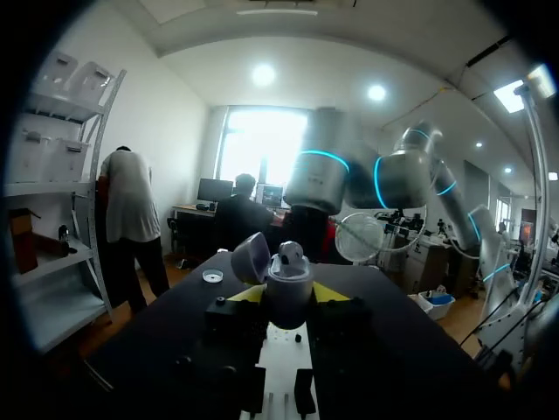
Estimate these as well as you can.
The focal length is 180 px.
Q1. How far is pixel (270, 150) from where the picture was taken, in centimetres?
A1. 285.8

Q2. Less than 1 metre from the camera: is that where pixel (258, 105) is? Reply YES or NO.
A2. NO

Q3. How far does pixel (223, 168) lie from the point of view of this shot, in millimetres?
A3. 2922

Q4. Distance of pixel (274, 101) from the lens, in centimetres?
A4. 254.6

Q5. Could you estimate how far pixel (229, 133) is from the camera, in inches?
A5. 112.2

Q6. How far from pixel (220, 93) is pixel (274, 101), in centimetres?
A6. 88.6

